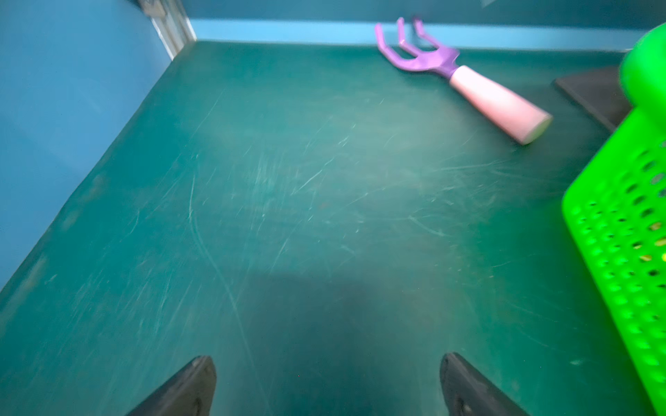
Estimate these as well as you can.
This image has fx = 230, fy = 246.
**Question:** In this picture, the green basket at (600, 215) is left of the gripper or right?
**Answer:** Right, I think.

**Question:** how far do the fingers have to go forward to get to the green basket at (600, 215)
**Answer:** Roughly 0.068 metres.

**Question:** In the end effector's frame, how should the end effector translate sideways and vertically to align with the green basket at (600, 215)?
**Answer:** Go 0.171 metres right and 0.020 metres up.

